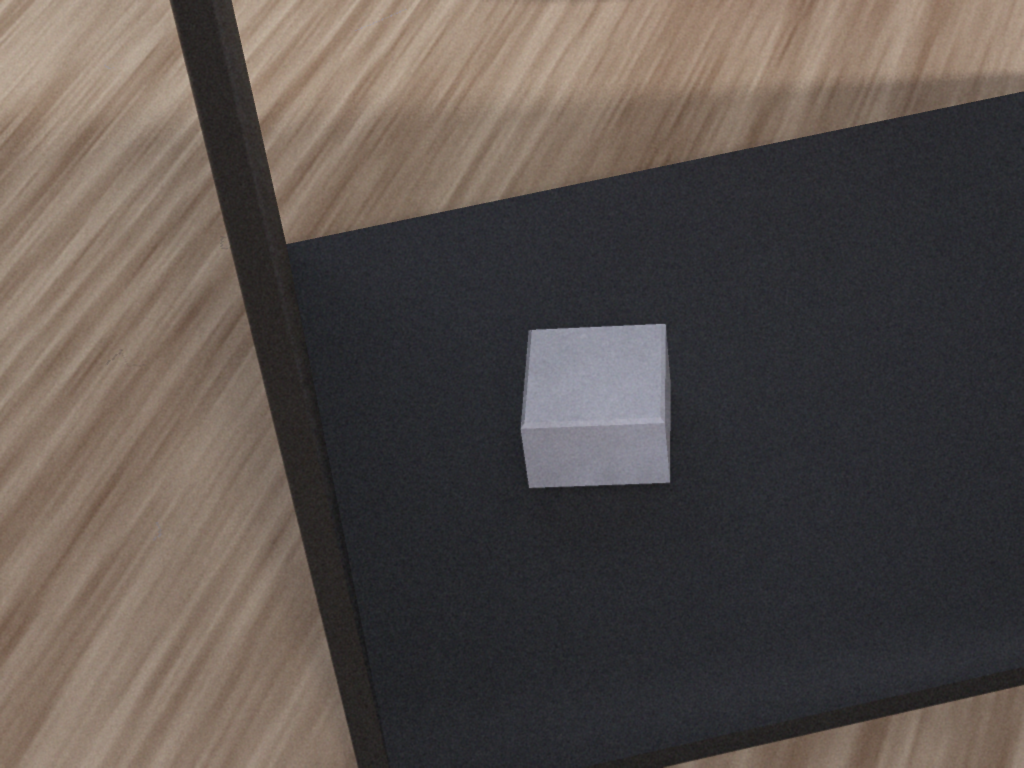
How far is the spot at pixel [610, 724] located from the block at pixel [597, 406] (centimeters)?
6.8

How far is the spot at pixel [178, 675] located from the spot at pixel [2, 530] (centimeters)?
6.1

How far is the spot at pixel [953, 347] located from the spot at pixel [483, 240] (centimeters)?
11.2

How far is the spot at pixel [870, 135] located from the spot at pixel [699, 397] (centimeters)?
9.9

